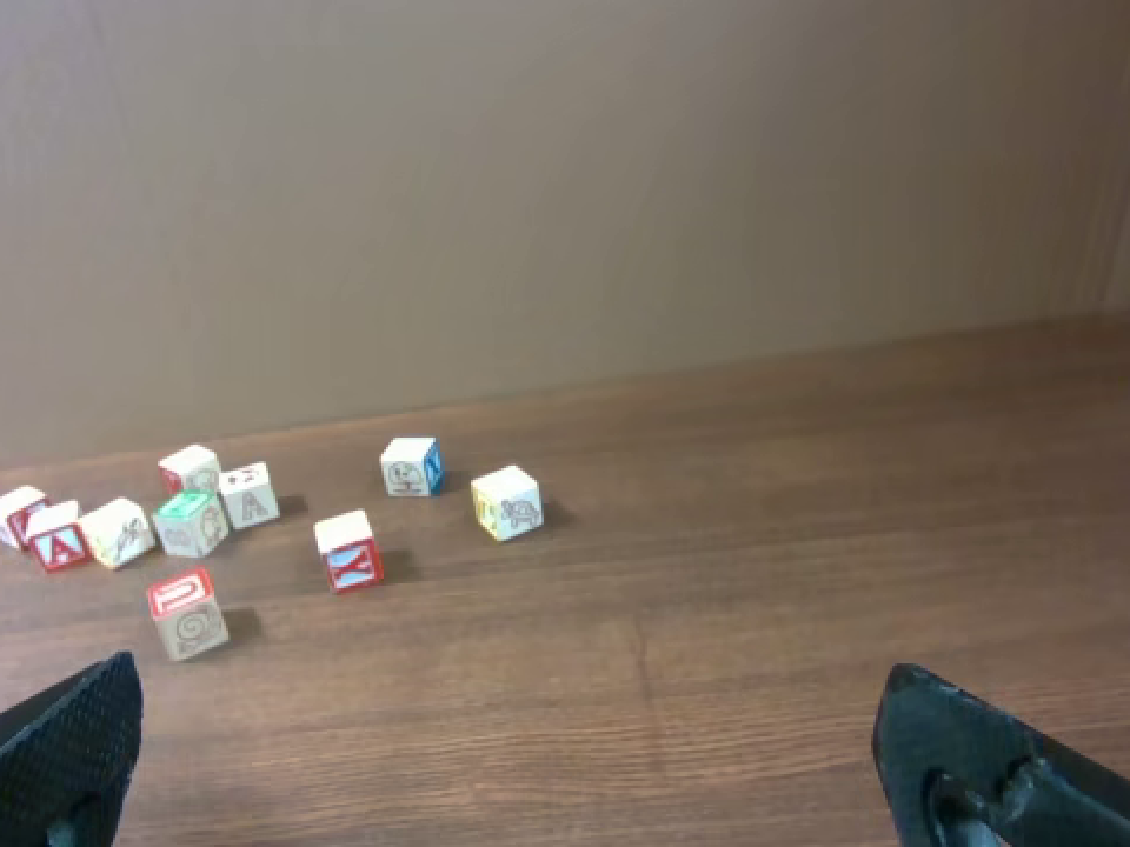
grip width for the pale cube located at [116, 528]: 3.8 centimeters.
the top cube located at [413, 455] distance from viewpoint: 50.6 centimeters.
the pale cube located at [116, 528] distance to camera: 47.8 centimeters.
